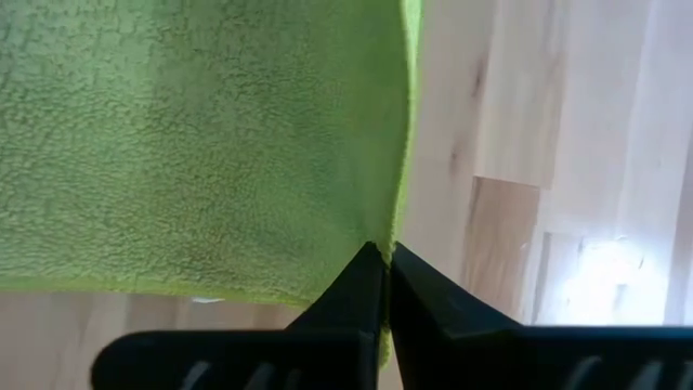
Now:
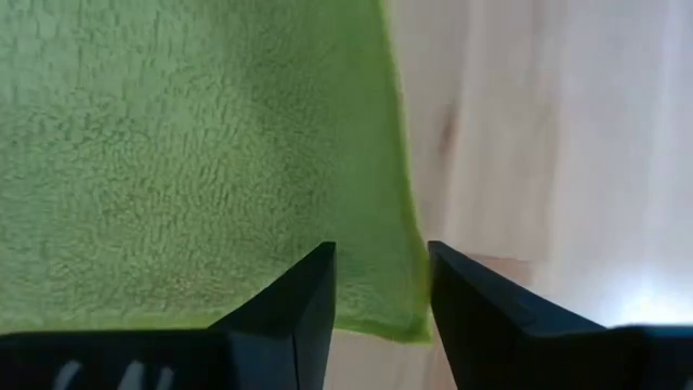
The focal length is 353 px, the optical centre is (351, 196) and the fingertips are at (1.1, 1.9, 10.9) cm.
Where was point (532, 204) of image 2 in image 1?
[542, 139]
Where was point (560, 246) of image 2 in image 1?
[562, 176]
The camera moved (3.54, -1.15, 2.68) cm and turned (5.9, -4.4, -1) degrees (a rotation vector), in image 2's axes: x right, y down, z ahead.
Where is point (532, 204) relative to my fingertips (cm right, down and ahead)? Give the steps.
In image 1: (542, 139)
Lens distortion: small
Without the rotation = (542, 139) rotated by (-5.9, 4.4, 1) degrees = (577, 178)
Parallax in x = 577 - 532 = 45 px
Pixels from centre = 577 - 351 = 226 px
Depth = (focal length × move right - pixels from centre × move ahead) / parallax = (353 × 3.54 - 226 × 2.68) / 45 = (1249.62 - 605.68) / 45 = 643.94 / 45 = 14.3 cm
Right of the camera = (x - centre x) × depth / focal length = (532 - 351) × 14.3 / 353 = 7.3 cm
Down from the camera = (y - centre y) × depth / focal length = (204 - 196) × 14.3 / 353 = 0.3 cm
Offset = (right, down, depth) - fingertips = (7.3, 0.3, 14.3) - (1.1, 1.9, 10.9) = (6.2, -1.6, 3.4) cm
Is that point where the fingertips would close? no
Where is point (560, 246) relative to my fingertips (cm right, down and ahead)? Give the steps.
In image 1: (562, 176)
Lens distortion: small
Without the rotation = (562, 176) rotated by (-5.9, 4.4, 1) degrees = (601, 216)
Parallax in x = 601 - 560 = 41 px
Pixels from centre = 601 - 351 = 250 px
Depth = (focal length × move right - pixels from centre × move ahead) / parallax = (353 × 3.54 - 250 × 2.68) / 41 = (1249.62 - 670) / 41 = 579.62 / 41 = 14.1 cm
Right of the camera = (x - centre x) × depth / focal length = (560 - 351) × 14.1 / 353 = 8.3 cm
Down from the camera = (y - centre y) × depth / focal length = (246 - 196) × 14.1 / 353 = 2.0 cm
Offset = (right, down, depth) - fingertips = (8.3, 2.0, 14.1) - (1.1, 1.9, 10.9) = (7.2, 0.1, 3.2) cm
Is that point where the fingertips would close? no
